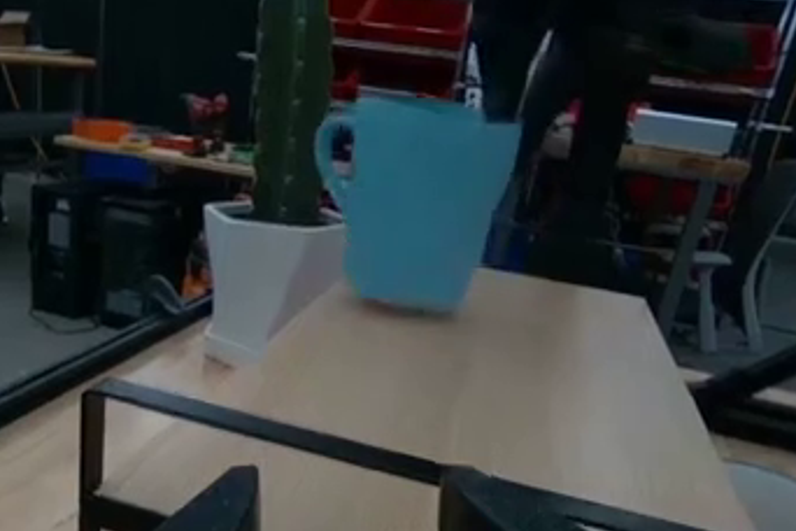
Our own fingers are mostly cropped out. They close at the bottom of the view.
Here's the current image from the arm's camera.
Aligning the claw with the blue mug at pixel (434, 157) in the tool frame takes 6 centimeters right and 3 centimeters up.
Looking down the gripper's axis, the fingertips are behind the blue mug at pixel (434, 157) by 30 centimeters.
